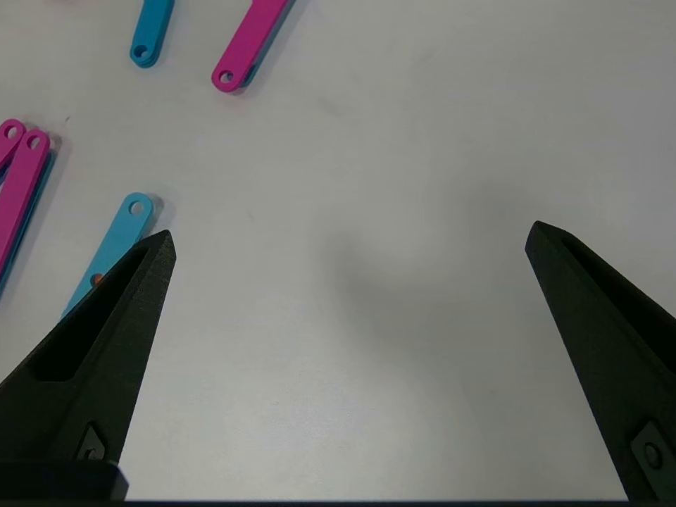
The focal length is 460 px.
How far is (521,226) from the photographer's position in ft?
0.875

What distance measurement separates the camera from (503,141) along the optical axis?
0.911 feet

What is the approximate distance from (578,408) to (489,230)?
0.105 meters

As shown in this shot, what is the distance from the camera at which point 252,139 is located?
291mm

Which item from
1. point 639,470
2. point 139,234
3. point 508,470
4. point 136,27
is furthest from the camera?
point 136,27

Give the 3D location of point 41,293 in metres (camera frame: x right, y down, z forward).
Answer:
(-0.191, 0.026, 0.283)

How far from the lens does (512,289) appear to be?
26.0 cm

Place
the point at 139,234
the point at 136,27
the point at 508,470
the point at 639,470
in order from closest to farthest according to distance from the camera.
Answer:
the point at 639,470, the point at 508,470, the point at 139,234, the point at 136,27

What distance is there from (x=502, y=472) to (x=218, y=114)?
10.57 inches

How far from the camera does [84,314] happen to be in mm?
92

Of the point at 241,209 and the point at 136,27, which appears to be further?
the point at 136,27

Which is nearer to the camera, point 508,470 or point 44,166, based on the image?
point 508,470

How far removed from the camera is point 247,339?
26.6 cm

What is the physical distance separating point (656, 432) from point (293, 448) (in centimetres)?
20.5

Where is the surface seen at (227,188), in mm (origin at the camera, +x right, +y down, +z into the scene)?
(-70, -41, 286)

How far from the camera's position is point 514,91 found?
0.283 m

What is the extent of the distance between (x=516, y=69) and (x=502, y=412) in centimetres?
20.3

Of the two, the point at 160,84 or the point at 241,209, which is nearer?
the point at 241,209

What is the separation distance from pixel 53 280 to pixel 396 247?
21.9cm

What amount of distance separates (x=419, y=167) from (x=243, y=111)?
0.387 feet

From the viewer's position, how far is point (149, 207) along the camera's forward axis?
0.276 metres

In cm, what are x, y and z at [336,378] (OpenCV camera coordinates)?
(-0.1, 7.0, 25.8)

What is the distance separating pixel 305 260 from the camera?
0.895ft
